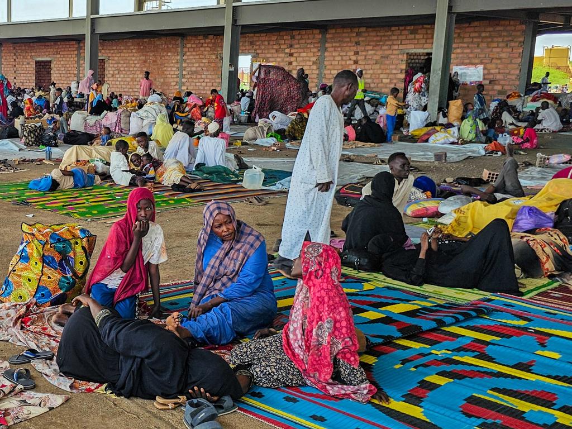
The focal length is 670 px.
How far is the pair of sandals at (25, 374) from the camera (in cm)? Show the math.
Endpoints: (48, 350), (24, 389)
True span ≈ 20.6 cm
Apparent span = √((48 - 24)² + (389 - 350)²) = 46 px
Distance = focal length · true span / apparent span = 670 · 20.6 / 46 = 300.0 cm
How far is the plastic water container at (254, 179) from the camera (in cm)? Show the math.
Endpoints: (253, 165), (253, 189)
True span ≈ 32.2 cm
Apparent span = 189 - 165 = 24 px
Distance = focal length · true span / apparent span = 670 · 32.2 / 24 = 898.9 cm
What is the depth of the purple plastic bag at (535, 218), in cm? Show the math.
Endpoints: (514, 220), (554, 219)
True span ≈ 34.7 cm
Apparent span = √((554 - 514)² + (220 - 219)²) = 40 px
Distance = focal length · true span / apparent span = 670 · 34.7 / 40 = 581.2 cm
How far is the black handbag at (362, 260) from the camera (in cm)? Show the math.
Endpoints: (340, 260), (380, 262)
True span ≈ 30.2 cm
Apparent span = √((380 - 340)² + (262 - 260)²) = 40 px
Distance = focal length · true span / apparent span = 670 · 30.2 / 40 = 505.9 cm
